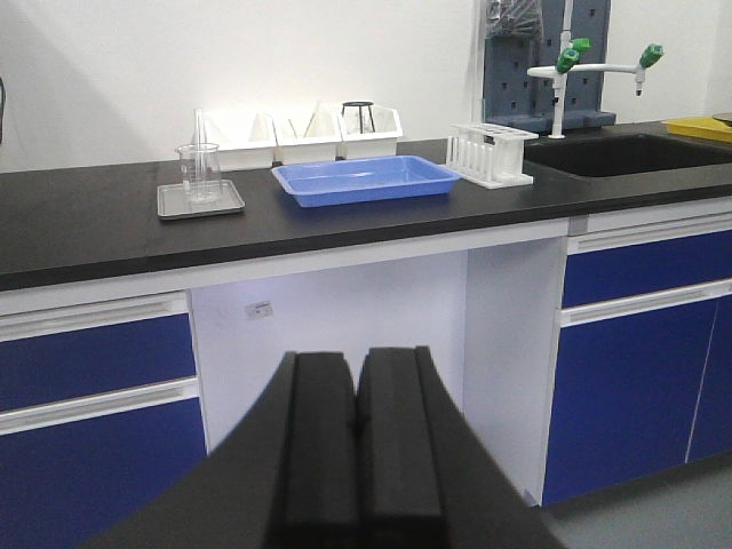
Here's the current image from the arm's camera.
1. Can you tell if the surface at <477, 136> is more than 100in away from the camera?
No
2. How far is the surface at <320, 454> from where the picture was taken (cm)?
8.7
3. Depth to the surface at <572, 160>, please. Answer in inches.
61.7
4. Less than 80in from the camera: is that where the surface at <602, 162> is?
Yes
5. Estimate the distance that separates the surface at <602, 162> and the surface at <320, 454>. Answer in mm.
1689
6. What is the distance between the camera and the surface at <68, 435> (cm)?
85.0
